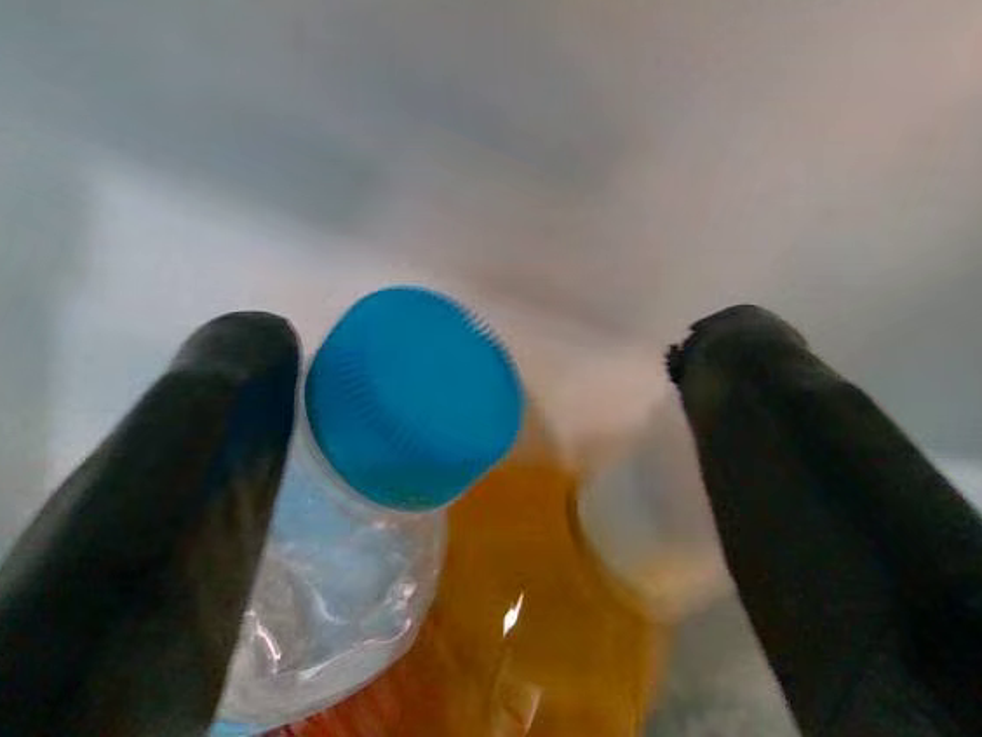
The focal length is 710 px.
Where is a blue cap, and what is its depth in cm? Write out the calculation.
Location: (411, 396)
Opposite edges: (339, 319), (480, 478)
Span in the image = √((480 − 339)² + (478 − 319)²) = 213 px
Physical span ≈ 2.9 cm
Depth = focal length × physical span / span in the image = 710 × 2.9 / 213 = 9.7 cm
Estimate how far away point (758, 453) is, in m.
0.078
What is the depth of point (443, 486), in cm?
9.4
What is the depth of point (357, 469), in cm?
9.2
